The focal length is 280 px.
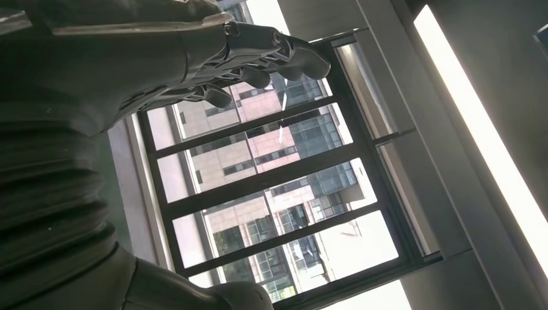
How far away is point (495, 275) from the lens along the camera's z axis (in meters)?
1.81

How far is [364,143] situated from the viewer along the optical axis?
2076 millimetres

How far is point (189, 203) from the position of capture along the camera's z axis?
2.03m

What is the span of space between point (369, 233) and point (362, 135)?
0.72 m

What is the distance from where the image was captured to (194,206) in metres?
2.03

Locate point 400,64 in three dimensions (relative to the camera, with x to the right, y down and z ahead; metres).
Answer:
(0.863, -0.626, 1.893)

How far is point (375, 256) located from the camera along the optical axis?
2.05 metres

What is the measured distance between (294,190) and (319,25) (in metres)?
1.22

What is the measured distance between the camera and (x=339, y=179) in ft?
6.93

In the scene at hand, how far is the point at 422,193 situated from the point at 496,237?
0.52m

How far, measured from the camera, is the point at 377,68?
79.03 inches

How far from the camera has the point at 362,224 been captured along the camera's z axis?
6.808 ft

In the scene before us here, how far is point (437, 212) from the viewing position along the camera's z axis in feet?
6.54

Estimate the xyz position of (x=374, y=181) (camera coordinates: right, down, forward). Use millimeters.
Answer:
(741, 184, 2065)

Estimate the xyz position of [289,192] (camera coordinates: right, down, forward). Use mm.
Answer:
(113, 269, 2104)
